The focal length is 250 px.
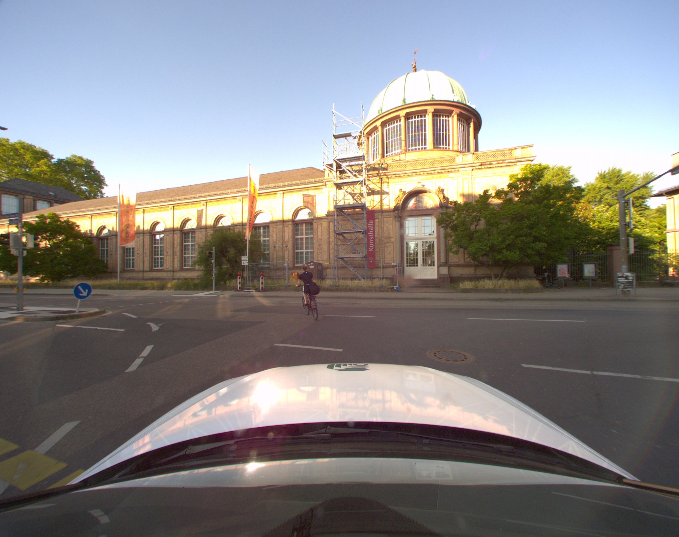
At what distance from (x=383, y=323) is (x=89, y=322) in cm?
903

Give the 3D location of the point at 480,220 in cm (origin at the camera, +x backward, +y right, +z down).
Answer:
(-1720, 921, -309)

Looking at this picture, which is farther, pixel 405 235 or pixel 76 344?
pixel 405 235

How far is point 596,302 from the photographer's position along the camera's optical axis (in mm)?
12284

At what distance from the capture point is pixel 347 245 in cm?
2283

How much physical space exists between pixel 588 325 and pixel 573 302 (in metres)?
7.71

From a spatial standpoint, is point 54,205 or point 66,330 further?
point 54,205

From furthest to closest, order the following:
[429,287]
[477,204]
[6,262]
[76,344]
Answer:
[6,262], [429,287], [477,204], [76,344]

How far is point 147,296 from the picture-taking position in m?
18.4

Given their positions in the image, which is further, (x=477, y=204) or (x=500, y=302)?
(x=477, y=204)

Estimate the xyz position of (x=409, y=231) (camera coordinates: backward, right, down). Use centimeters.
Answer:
(-2173, 556, -299)

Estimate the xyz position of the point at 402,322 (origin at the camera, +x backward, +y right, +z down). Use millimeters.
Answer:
(-7455, 1707, 1596)

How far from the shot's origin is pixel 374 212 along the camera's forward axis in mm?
18724

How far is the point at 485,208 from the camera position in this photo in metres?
16.2

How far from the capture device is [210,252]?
20317 millimetres

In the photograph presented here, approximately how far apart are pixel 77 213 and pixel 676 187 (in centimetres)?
7427

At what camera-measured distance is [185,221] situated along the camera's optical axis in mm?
29881

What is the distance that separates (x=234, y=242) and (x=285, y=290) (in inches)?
247

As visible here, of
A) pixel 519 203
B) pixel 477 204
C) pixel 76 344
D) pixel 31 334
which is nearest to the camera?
pixel 76 344

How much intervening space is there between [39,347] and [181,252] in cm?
2793

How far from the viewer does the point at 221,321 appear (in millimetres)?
7798

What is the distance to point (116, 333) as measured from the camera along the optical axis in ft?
20.6

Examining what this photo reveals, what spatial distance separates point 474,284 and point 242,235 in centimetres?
1867
